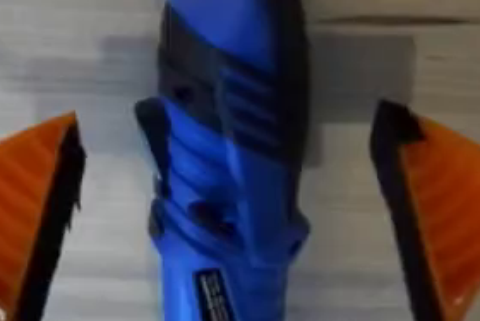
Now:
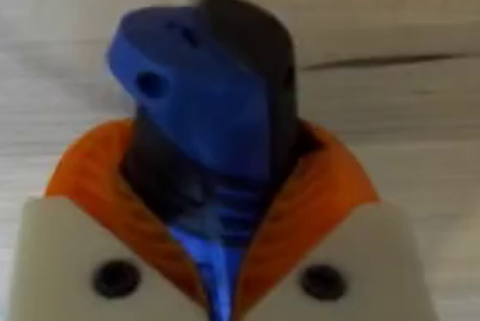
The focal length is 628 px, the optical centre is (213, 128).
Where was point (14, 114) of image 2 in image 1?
[17, 45]
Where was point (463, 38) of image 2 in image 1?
[476, 3]
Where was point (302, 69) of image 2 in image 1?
[312, 22]
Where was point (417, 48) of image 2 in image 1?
[429, 10]
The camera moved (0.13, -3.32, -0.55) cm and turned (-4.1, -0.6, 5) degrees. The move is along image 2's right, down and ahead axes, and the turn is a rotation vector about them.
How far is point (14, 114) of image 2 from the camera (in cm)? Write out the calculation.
In image 1: (17, 45)
Lens distortion: small
Corrected for the turn = (17, 45) rotated by (4.1, 0.6, -5) degrees = (14, 17)
Disparity in y = 17 - 114 = -97 px
Pixels from centre = 17 - 128 = -111 px
Depth = (focal length · move down - pixels from centre · move ahead) / disparity = (628 · (-3.32) - (-111) · (-0.55)) / (-97) = (-2084.96 - 61.05) / (-97) = -2146.01 / (-97) = 22.1 cm
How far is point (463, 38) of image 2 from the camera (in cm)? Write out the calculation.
In image 1: (476, 3)
Lens distortion: small
Corrected for the turn = (476, 3) rotated by (4.1, 0.6, -5) degrees = (475, -69)
Disparity in y = -69 - 38 = -107 px
Pixels from centre = -69 - 128 = -197 px
Depth = (focal length · move down - pixels from centre · move ahead) / disparity = (628 · (-3.32) - (-197) · (-0.55)) / (-107) = (-2084.96 - 108.35) / (-107) = -2193.31 / (-107) = 20.5 cm
